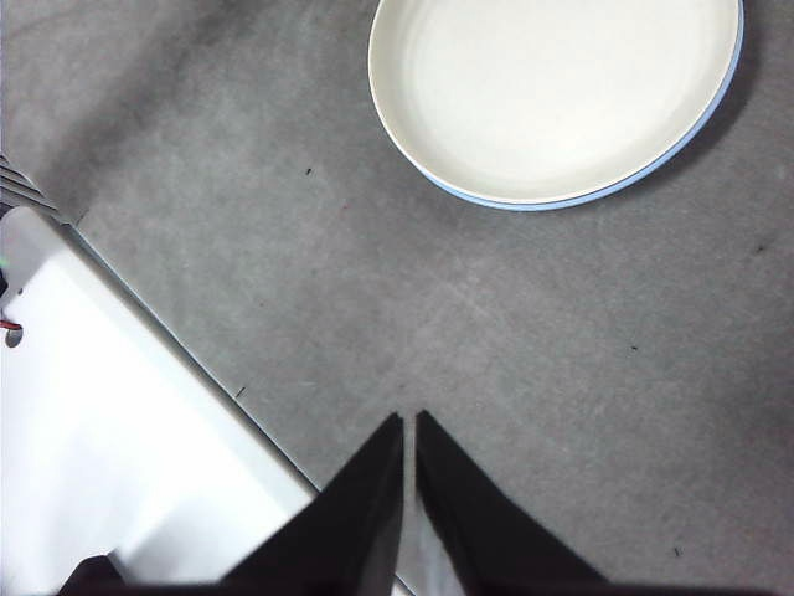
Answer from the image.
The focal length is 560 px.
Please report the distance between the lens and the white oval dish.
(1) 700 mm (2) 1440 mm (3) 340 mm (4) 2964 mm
3

